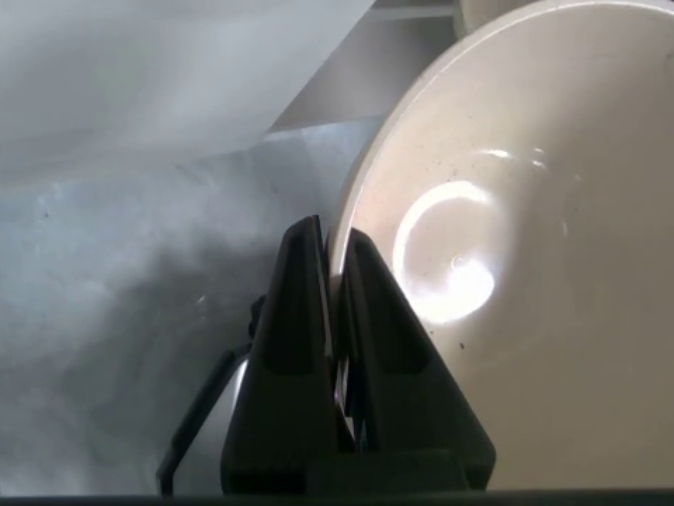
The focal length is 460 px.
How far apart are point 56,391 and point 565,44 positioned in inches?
27.17

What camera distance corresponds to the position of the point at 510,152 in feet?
0.546

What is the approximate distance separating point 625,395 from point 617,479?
2.8cm

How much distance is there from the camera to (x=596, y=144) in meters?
0.161

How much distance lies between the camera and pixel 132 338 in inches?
25.03

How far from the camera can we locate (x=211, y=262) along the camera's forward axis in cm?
68.5

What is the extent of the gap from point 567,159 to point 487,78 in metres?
0.053

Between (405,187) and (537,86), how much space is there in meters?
0.048

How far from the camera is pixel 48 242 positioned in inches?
23.04

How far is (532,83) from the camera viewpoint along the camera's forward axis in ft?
0.468

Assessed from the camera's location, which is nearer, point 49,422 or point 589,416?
point 589,416

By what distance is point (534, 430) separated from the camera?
160mm

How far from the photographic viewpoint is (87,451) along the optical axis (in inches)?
24.30

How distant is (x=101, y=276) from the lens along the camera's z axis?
0.614 meters

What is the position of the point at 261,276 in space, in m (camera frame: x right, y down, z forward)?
(-0.121, 0.037, 0.725)

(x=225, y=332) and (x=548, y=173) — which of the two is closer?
(x=548, y=173)

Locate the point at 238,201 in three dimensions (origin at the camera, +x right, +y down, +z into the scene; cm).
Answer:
(-15.5, -8.0, 70.2)

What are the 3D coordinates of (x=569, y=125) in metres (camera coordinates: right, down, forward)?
(0.076, -0.042, 0.159)

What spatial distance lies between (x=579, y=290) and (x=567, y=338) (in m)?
0.018

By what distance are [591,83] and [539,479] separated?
0.123 meters

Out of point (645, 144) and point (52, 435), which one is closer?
point (645, 144)
